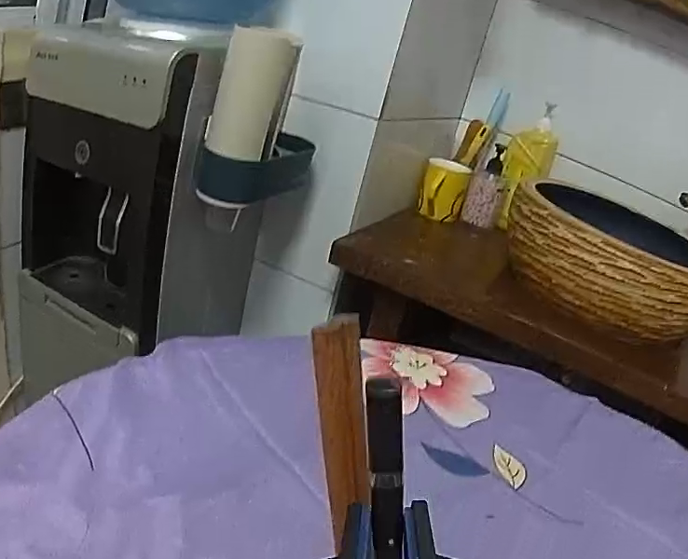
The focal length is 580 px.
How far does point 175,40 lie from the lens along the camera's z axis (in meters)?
0.681

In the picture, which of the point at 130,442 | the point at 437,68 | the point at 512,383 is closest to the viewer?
the point at 130,442

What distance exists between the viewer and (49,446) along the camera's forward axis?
0.355m

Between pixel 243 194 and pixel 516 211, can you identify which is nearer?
pixel 243 194

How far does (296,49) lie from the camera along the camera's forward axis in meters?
0.670

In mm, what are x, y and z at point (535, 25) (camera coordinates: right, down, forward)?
(373, -532, 1042)

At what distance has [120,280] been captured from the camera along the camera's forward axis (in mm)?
819

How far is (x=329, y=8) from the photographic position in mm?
816

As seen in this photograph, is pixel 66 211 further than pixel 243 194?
Yes

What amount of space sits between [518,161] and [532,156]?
0.099ft

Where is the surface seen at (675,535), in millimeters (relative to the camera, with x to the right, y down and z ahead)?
(289, 215, 401)

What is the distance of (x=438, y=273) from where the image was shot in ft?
2.697

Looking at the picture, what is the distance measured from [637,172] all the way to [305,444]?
3.033 feet

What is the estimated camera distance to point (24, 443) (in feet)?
1.156

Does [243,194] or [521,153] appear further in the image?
[521,153]

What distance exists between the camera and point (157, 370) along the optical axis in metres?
0.450

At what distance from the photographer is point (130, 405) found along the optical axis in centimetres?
41.0

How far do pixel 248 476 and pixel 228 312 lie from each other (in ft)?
2.112

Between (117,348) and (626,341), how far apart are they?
2.467 feet

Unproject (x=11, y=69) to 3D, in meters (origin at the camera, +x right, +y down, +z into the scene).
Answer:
(-0.518, -0.347, 0.745)

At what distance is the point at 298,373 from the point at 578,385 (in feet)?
1.461

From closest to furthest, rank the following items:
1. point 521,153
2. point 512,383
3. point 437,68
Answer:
point 512,383
point 437,68
point 521,153

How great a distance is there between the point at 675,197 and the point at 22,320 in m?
1.254
